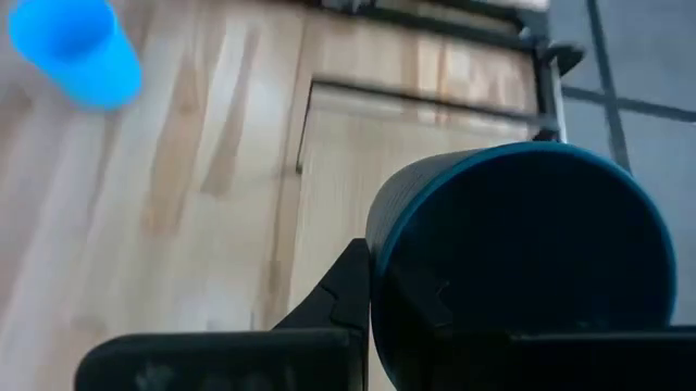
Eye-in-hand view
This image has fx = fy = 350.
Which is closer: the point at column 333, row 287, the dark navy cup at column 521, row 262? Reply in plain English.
The point at column 333, row 287 is nearer the lens.
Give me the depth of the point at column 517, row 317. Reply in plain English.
Maybe 13.2 cm.
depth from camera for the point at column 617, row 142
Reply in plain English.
About 166.6 cm from the camera.
